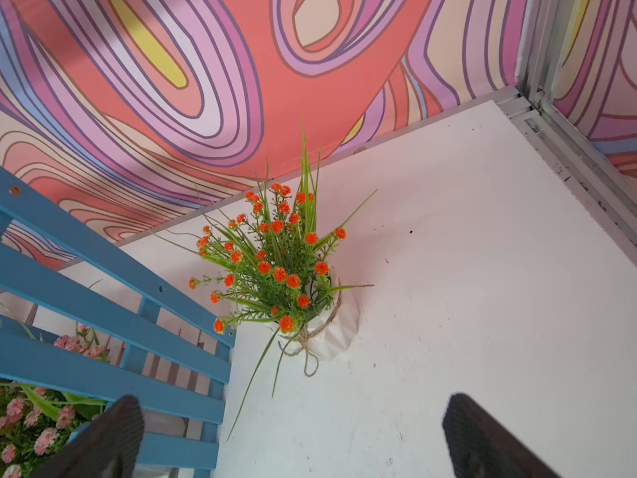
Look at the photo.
- Relative to pixel (193, 433), how far back does pixel (338, 116) sit?
- Roughly 14.7 cm.
- I'd like the distance from the camera to pixel (616, 214).
- Roughly 35.9 cm.
- Which sits in front relative to the camera, pixel (124, 116) or pixel (254, 364)?
- Pixel (254, 364).
- Depth estimate for pixel (278, 274), please.
- Roughly 22.6 cm.
- Checking: how far is pixel (124, 141) from my camera right now?
- Roughly 46.3 cm.
- How far apart are pixel (193, 433) and pixel (278, 274) in real space, point to point?
- Roughly 23.2 cm.
